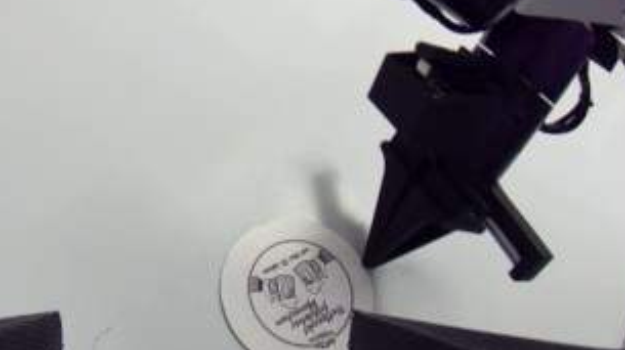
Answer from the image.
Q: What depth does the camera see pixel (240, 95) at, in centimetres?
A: 35.6 centimetres, roughly.
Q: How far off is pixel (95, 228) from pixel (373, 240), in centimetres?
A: About 17.6 centimetres, straight-line.
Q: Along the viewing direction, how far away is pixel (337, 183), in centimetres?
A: 34.1 centimetres, roughly.
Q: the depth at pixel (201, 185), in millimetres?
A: About 301 millimetres.
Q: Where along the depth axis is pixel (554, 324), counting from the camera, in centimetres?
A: Around 34.9 centimetres.
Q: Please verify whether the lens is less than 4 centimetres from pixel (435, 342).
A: No
